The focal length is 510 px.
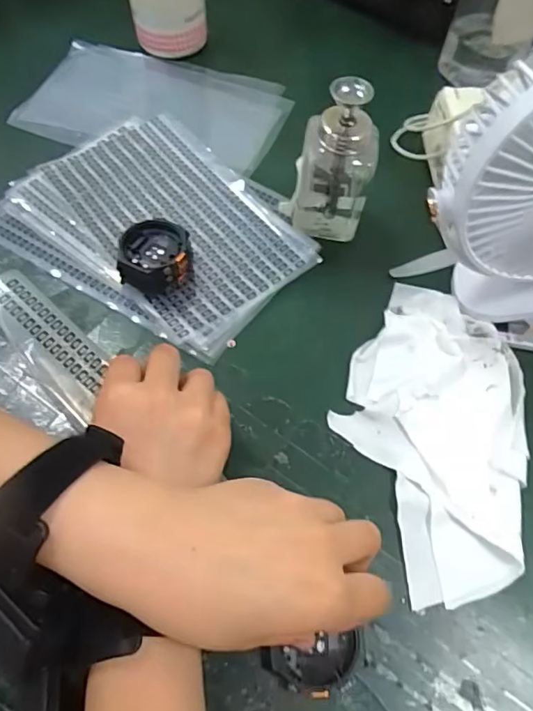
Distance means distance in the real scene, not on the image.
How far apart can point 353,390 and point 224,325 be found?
10.4cm

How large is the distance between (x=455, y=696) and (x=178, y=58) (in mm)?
598

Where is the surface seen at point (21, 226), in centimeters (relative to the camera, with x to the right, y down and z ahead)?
(-19.7, -10.4, 41.6)

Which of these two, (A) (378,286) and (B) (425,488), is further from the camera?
(A) (378,286)

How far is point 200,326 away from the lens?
0.372 metres

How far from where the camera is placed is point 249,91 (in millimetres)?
522

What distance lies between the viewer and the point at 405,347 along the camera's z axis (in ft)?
1.214

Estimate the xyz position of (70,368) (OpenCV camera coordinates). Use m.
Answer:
(-0.134, 0.009, 0.355)

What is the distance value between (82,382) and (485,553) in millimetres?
280

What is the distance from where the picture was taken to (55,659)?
234 mm

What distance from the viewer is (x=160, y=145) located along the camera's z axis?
462 millimetres

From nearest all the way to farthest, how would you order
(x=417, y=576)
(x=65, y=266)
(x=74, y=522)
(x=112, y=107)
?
(x=74, y=522), (x=417, y=576), (x=65, y=266), (x=112, y=107)

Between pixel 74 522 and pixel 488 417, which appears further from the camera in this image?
pixel 488 417

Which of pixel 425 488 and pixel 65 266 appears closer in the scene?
pixel 425 488

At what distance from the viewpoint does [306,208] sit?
1.408ft

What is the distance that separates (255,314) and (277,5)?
49.5cm

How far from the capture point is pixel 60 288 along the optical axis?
0.394 meters

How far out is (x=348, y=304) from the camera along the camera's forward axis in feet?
1.298

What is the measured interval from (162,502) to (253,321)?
0.188 meters

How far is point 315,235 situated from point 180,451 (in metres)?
0.230

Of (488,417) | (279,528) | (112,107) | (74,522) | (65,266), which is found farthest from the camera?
(112,107)

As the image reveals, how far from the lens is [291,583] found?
0.218 metres

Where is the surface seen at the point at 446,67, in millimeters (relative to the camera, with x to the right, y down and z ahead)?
(200, -319, 559)
